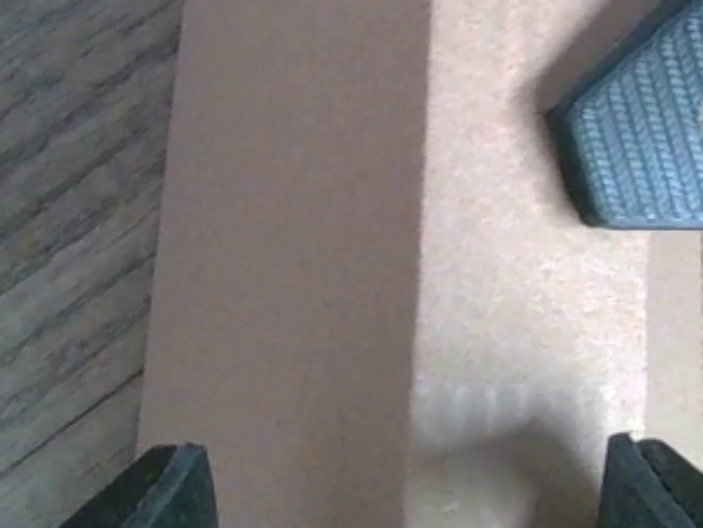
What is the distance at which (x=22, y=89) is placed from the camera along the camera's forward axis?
0.669 ft

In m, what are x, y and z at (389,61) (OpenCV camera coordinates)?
(0.004, -0.023, 0.103)

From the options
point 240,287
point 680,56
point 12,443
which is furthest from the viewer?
point 12,443

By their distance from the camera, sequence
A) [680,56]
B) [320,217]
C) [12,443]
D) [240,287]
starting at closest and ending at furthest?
[680,56], [320,217], [240,287], [12,443]

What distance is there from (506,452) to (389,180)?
0.031 meters

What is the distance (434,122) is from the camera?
0.308 ft

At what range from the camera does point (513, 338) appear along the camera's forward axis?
9.5 centimetres

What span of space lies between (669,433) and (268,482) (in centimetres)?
16.9

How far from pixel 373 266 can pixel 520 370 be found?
2.0cm

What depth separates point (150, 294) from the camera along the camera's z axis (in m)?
0.212

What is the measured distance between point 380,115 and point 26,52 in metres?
0.130

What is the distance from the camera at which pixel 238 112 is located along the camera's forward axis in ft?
0.529

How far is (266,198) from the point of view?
14.1cm

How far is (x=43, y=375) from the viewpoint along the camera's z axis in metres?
0.202

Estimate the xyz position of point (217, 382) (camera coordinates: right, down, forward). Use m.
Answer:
(-0.022, 0.019, 0.157)

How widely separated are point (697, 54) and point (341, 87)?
45 mm

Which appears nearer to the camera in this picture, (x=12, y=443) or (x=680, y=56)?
(x=680, y=56)

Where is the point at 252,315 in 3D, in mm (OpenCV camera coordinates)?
(-15, 8, 143)

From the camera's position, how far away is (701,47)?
3.58 inches

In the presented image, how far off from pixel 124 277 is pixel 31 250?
0.068 feet

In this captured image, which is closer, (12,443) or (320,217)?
(320,217)

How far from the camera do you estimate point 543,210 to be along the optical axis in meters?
0.097

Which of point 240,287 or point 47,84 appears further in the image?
point 47,84
